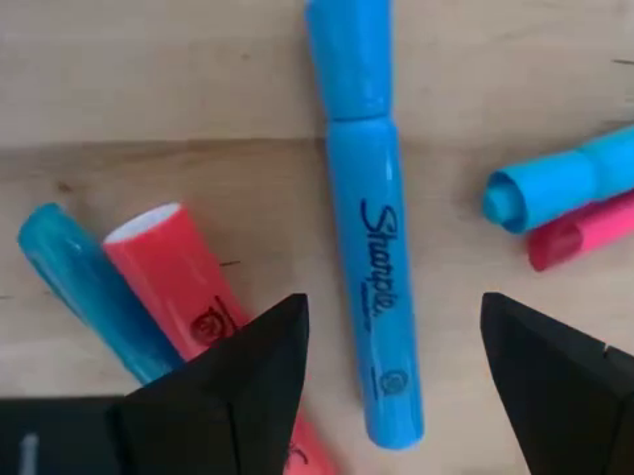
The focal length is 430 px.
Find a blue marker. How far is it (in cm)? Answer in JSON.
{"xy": [349, 21], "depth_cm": 8.3}
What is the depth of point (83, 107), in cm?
8.7
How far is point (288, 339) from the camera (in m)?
0.08
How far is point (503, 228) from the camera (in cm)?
12.8
